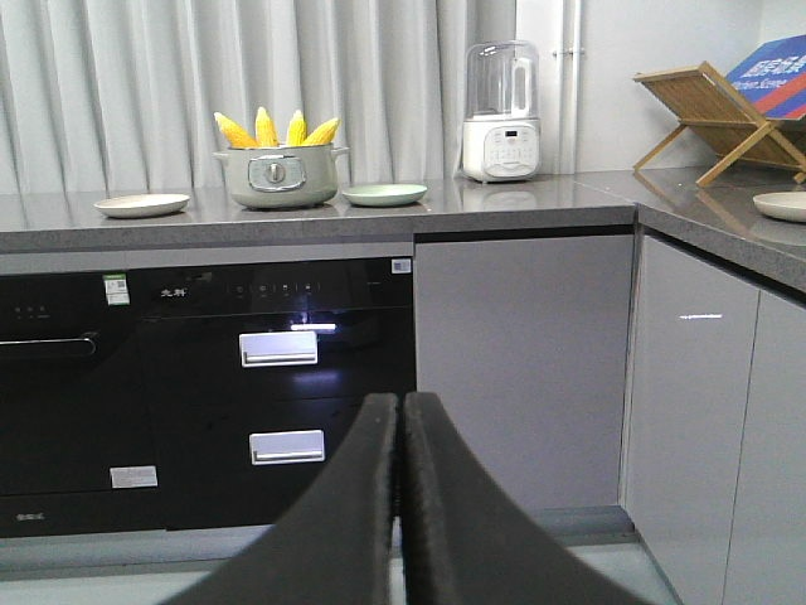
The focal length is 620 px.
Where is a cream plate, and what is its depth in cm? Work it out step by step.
Pixel: (142, 206)
Endpoints: (95, 206), (185, 206)
Size in pixels = 185 − 95 = 90 px
Real size ≈ 18.9 cm
Depth = focal length × real size / size in pixels = 620 × 18.9 / 90 = 130.2 cm
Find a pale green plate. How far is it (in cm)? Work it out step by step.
Pixel: (384, 194)
Endpoints: (343, 197), (425, 194)
Size in pixels = √((425 − 343)² + (197 − 194)²) = 82 px
Real size ≈ 18.5 cm
Depth = focal length × real size / size in pixels = 620 × 18.5 / 82 = 139.9 cm
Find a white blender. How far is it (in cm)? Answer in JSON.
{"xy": [503, 114], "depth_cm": 170.4}
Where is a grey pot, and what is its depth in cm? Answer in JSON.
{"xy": [278, 177], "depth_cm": 132.1}
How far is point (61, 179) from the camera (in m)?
1.863
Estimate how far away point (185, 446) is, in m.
1.396
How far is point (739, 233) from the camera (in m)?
0.956
